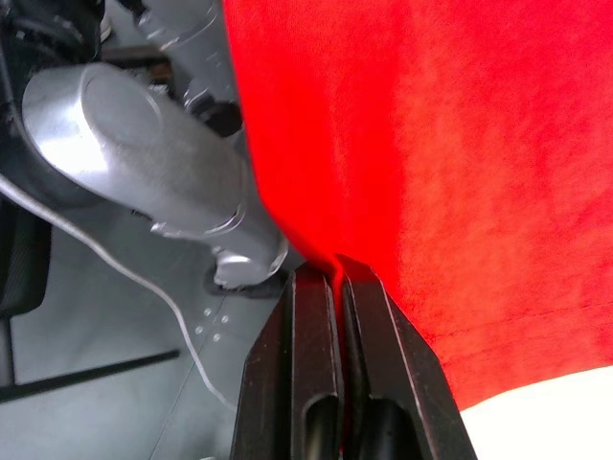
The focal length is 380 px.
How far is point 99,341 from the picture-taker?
0.88 m

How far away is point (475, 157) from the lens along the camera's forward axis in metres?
0.11

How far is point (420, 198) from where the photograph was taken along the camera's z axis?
0.349ft

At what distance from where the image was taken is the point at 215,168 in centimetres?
34.1

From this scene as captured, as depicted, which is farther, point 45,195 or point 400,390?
point 45,195

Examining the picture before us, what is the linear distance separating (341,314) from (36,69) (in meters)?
0.28

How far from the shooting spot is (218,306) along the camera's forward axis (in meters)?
0.92

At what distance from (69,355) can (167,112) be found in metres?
0.83

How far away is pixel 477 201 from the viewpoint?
109 millimetres

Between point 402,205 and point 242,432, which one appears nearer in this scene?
point 242,432

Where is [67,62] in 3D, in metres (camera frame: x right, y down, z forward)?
(-0.173, -0.118, 0.267)

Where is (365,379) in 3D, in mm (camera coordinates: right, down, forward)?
(9, 25, 61)

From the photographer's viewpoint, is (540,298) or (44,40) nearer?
(540,298)

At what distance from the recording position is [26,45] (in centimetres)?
23.7

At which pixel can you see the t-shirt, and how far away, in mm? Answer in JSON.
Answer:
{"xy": [430, 144], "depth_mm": 108}

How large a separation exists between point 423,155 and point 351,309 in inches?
2.23

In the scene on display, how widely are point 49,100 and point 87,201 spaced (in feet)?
0.24

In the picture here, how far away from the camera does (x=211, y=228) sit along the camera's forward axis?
1.202 feet
